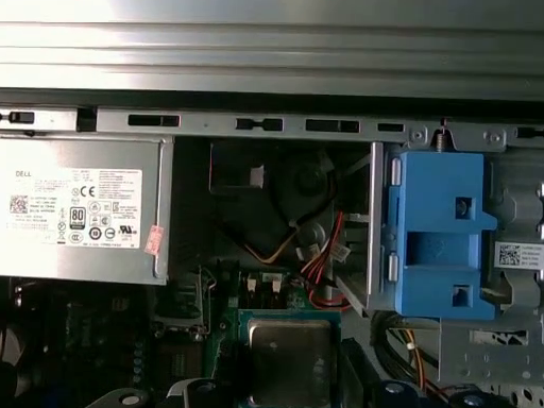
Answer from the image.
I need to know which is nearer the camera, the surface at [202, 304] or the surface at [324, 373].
The surface at [324, 373] is in front.
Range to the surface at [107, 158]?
The surface at [107, 158] sits about 8.9 in away.
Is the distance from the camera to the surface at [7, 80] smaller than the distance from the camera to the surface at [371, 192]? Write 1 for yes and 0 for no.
0
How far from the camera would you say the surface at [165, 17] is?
15.3 in from the camera.
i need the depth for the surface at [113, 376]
Its depth is about 14.2 in.
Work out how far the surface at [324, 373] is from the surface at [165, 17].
Estimated: 13.9 in.
